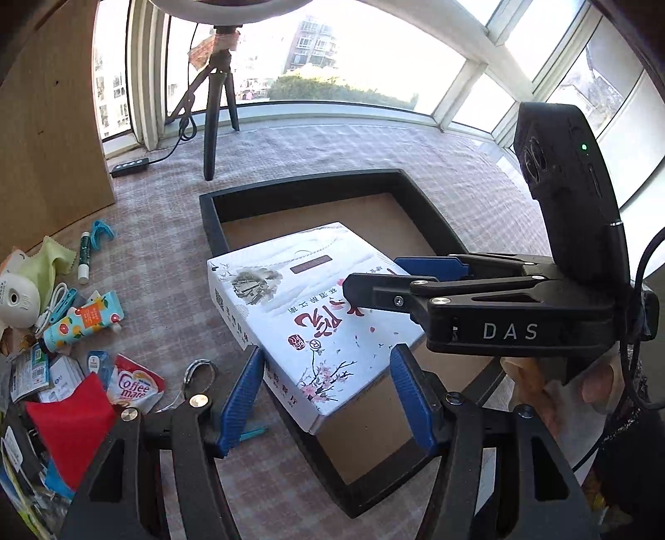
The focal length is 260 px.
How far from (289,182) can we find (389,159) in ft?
0.893

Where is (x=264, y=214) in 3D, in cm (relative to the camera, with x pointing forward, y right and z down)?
(30.3, -8.0, -8.4)

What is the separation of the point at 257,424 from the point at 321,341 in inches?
5.46

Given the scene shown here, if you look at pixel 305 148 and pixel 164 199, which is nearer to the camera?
pixel 164 199

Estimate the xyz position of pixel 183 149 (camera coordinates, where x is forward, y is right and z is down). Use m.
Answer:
(0.319, -0.232, -0.210)

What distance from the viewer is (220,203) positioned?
25.2 cm

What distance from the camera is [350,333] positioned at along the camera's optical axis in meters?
0.126

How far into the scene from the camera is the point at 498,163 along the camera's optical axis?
0.771 meters

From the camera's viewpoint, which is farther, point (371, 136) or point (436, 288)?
point (371, 136)

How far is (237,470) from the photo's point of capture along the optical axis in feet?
0.551

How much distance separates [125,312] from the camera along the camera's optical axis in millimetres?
198

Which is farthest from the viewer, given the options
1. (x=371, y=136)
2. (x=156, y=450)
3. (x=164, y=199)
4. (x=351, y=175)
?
(x=371, y=136)

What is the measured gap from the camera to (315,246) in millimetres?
171

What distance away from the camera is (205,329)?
22.1cm

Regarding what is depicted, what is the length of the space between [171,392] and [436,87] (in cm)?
103.0

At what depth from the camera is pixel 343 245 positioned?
0.181 metres

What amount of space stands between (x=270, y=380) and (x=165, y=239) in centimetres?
23.0

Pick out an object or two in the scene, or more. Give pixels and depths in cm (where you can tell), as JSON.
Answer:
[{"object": "black tripod", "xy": [216, 100], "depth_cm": 24.6}, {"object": "Coffee mate sachet", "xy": [135, 386], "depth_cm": 17.1}, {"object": "white box", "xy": [310, 316], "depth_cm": 12.5}, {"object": "red pouch", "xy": [71, 420]}, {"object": "green cloth", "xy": [52, 260]}, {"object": "small patterned tube", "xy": [83, 320]}]
